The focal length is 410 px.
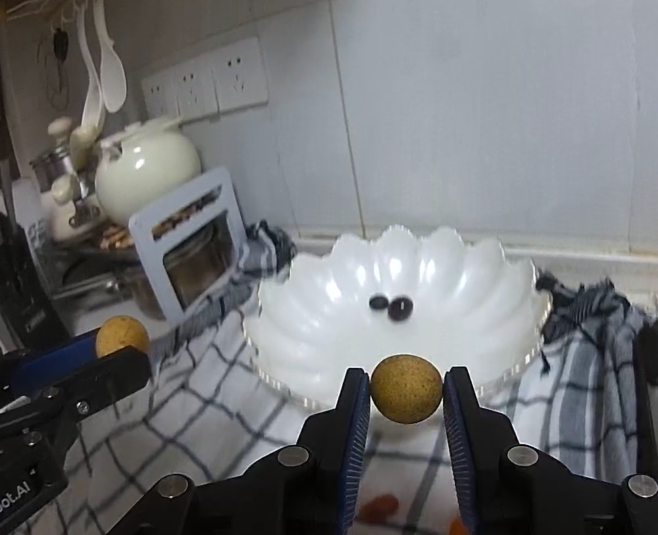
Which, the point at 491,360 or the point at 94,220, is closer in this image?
the point at 491,360

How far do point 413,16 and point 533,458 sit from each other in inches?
17.07

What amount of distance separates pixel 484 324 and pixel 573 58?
295 mm

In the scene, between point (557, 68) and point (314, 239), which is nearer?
point (557, 68)

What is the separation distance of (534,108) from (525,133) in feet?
0.100

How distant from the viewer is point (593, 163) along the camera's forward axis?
35.7cm

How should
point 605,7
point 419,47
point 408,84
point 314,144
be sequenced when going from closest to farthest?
1. point 605,7
2. point 419,47
3. point 408,84
4. point 314,144

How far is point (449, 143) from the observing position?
42.7 centimetres

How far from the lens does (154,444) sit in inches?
13.73

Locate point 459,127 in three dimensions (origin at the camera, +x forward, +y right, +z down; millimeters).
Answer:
(412, 140, -155)

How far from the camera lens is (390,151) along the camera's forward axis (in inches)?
18.31

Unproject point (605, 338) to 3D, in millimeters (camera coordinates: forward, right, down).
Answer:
(305, 251, 67)

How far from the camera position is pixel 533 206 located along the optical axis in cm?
41.5

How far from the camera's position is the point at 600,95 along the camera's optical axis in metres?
0.318

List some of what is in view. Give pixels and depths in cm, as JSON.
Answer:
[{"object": "greenish-tan round fruit", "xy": [405, 386], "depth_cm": 11.4}]

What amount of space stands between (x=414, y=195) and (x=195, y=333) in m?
0.319

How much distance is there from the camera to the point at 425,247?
0.471 meters

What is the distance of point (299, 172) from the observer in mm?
539
